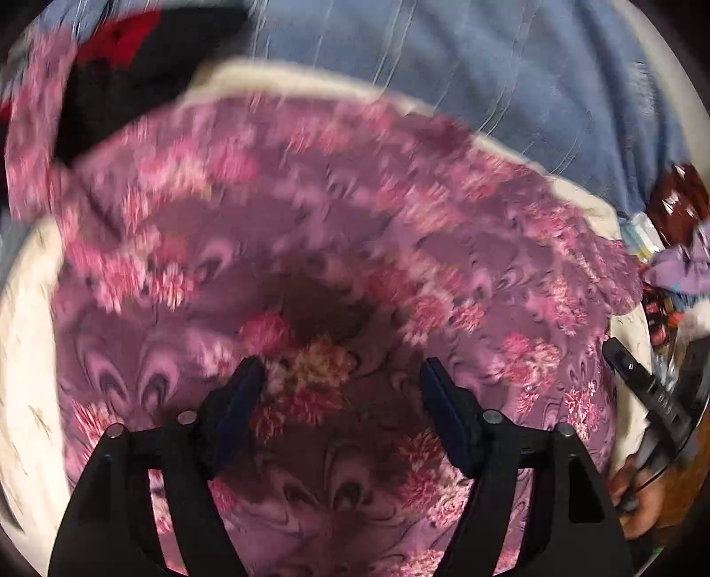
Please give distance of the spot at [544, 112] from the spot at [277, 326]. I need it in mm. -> Roughly 399 mm
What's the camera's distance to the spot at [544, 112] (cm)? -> Roughly 22.4 cm
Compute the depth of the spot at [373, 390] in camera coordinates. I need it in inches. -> Roughly 4.4 in
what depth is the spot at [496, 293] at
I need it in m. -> Roughly 0.149 m
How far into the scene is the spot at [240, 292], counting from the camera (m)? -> Roughly 0.109 m
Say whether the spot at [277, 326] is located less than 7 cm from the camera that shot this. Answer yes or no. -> No
